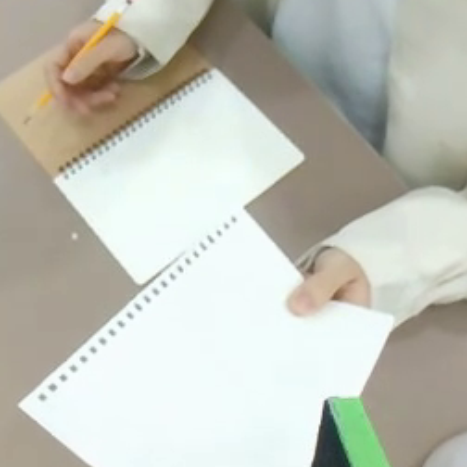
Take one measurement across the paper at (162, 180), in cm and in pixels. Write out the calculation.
True size ≈ 20.7 cm
Opposite edges: (95, 232), (257, 109)
Apparent size = sqrt((257 - 95)^2 + (232 - 109)^2) = 203 px
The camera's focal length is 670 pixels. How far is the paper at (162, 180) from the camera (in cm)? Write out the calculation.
Distance from the camera = focal length * true size / apparent size = 670 * 20.7 / 203 = 68.3 cm
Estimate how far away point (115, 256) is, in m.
0.624
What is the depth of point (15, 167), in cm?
66.0
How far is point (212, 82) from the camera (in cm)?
68.7
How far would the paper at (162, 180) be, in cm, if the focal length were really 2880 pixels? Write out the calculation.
Distance from the camera = focal length * true size / apparent size = 2880 * 20.7 / 203 = 293.7 cm
